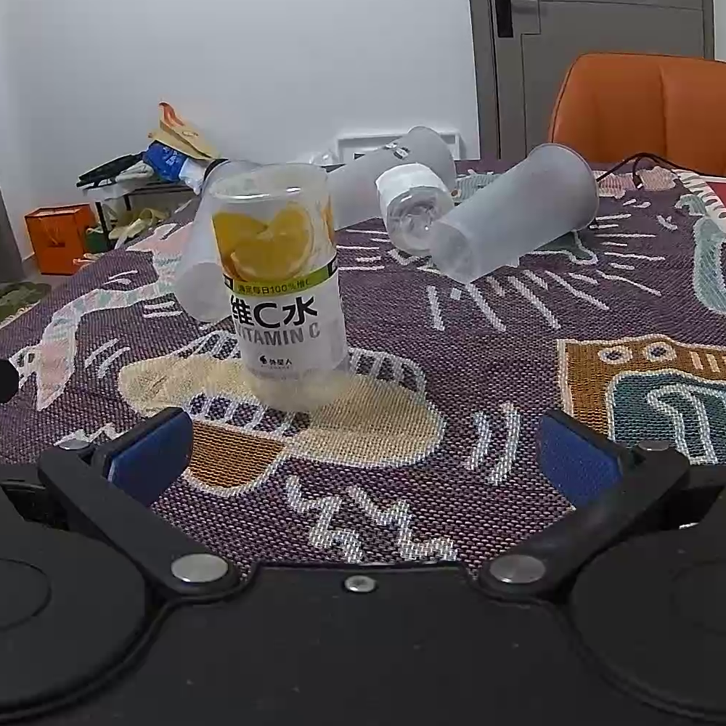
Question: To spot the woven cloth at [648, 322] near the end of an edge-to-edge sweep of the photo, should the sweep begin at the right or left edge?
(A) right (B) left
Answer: (B)

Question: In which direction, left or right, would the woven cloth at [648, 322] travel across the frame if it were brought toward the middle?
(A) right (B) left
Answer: (B)

